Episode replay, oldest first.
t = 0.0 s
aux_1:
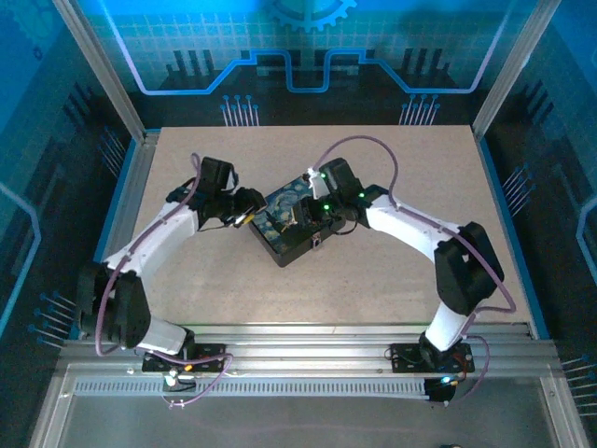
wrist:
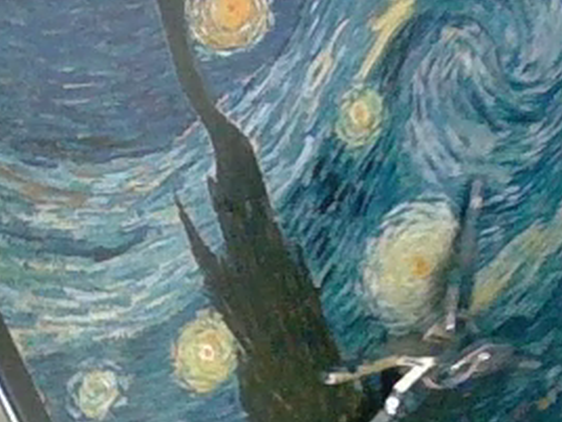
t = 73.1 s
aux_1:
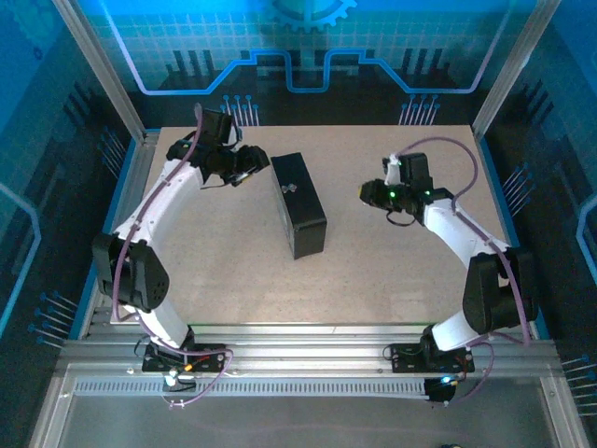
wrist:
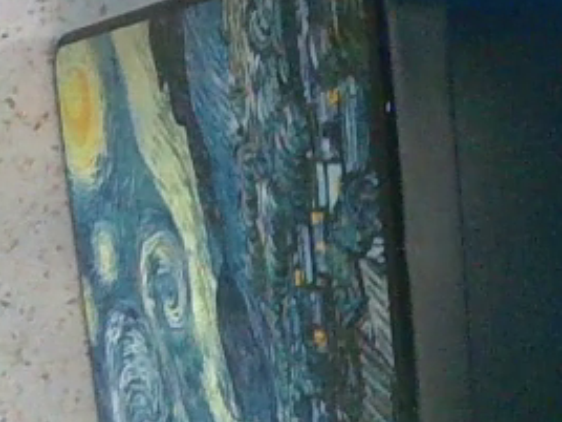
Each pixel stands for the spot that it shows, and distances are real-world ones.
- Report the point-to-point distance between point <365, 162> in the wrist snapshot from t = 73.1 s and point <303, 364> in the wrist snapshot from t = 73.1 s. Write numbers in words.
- five centimetres
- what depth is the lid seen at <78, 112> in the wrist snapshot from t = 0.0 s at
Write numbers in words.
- thirteen centimetres
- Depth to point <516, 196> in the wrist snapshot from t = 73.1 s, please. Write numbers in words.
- sixteen centimetres
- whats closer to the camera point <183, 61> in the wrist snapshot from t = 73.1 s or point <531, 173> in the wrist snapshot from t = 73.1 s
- point <531, 173> in the wrist snapshot from t = 73.1 s
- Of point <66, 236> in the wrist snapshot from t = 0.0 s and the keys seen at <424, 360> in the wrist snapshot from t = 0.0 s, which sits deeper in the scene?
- the keys seen at <424, 360> in the wrist snapshot from t = 0.0 s
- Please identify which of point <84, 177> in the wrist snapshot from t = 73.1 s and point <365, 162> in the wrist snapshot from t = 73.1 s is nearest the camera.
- point <365, 162> in the wrist snapshot from t = 73.1 s
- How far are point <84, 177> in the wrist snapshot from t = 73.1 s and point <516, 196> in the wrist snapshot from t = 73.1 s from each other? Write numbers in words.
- sixteen centimetres
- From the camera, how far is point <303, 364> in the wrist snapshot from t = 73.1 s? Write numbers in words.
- eighteen centimetres
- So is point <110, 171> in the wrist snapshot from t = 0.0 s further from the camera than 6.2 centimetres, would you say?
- yes
